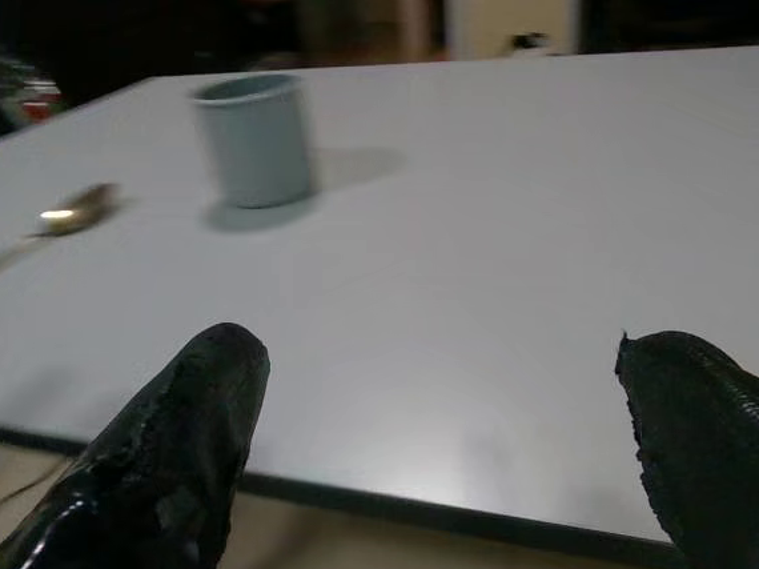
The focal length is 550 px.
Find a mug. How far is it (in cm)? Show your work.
Position in the image: (257, 137)
Edge pixels: (210, 151), (306, 129)
Apparent size = √((306 − 210)² + (151 − 129)²) = 98 px
True size ≈ 6.6 cm
Distance from the camera = focal length × true size / apparent size = 550 × 6.6 / 98 = 37.0 cm
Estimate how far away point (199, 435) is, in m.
0.073
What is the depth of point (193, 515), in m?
0.069
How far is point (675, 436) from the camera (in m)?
0.081
